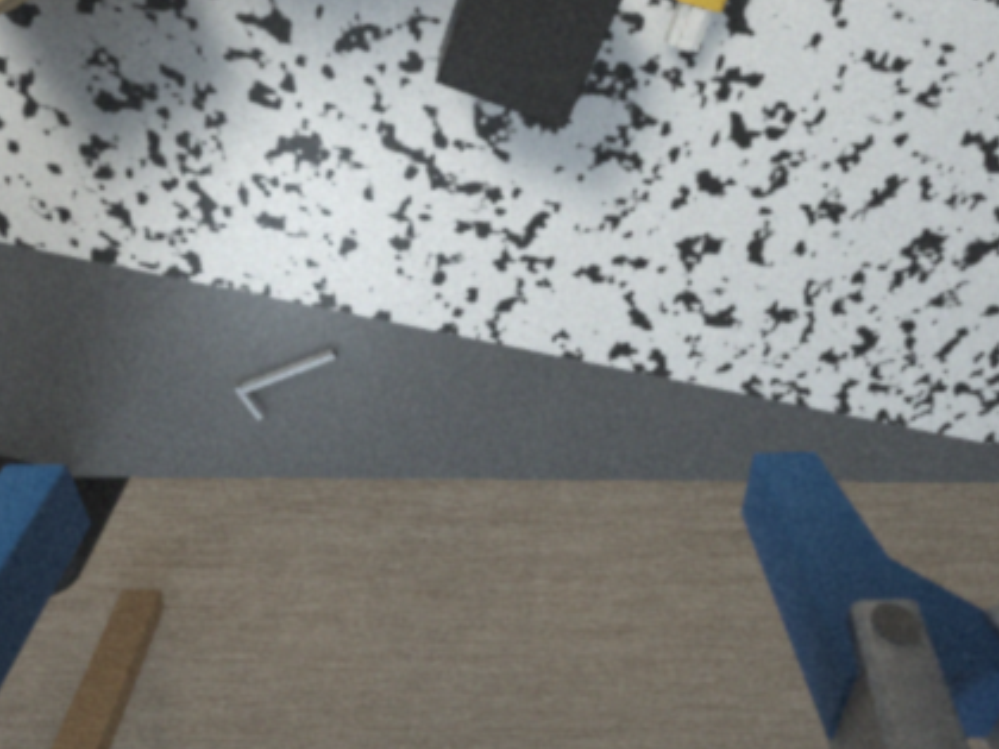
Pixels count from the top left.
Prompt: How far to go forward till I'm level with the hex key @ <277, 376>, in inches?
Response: Looks like 8.4 in.

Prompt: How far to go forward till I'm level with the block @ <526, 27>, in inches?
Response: Looks like 6.9 in.

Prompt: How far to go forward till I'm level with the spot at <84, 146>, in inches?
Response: Looks like 8.6 in.

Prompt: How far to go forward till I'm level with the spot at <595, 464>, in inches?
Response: Looks like 8.7 in.

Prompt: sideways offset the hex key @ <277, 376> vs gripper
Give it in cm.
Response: Roughly 8.4 cm left.

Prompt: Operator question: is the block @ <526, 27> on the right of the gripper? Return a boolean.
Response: true

